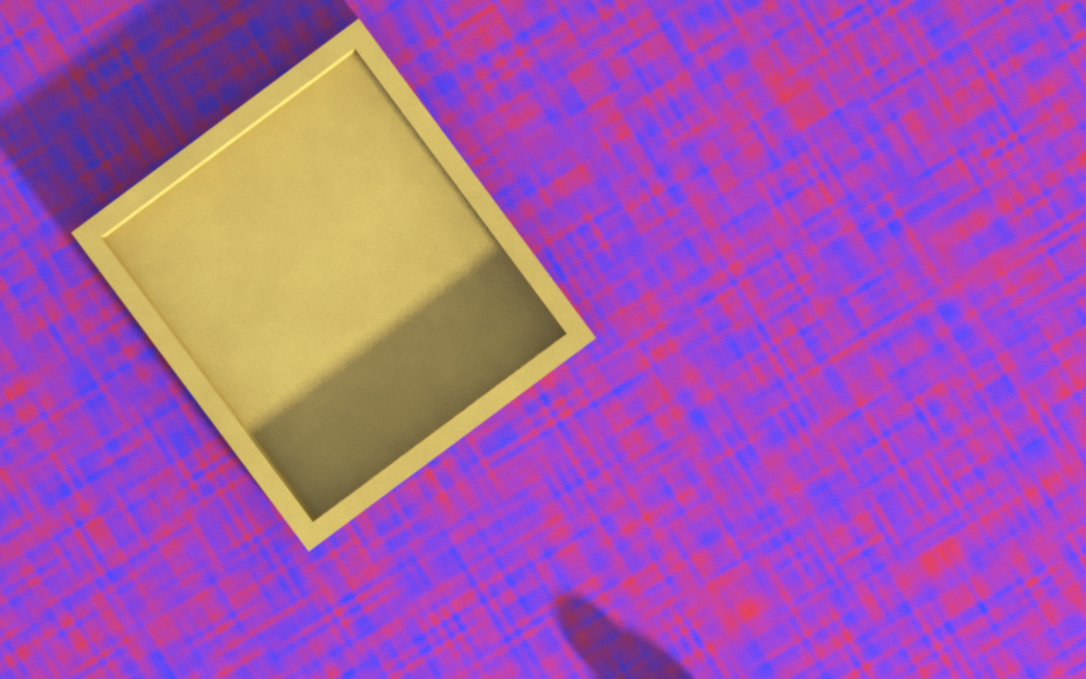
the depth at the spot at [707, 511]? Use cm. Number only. 124
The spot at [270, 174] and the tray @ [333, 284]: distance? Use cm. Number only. 4
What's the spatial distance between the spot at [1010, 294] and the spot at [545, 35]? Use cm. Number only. 15
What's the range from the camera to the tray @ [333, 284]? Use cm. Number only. 123
